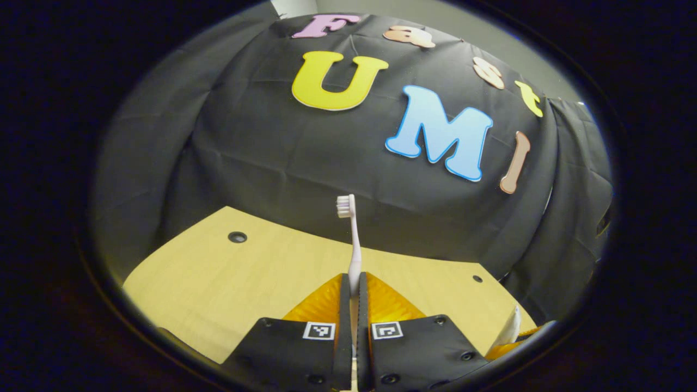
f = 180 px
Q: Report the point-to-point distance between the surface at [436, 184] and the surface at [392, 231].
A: 24.8 centimeters
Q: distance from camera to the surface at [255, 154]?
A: 53.0 centimeters
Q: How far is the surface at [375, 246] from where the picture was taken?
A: 61.1 centimeters
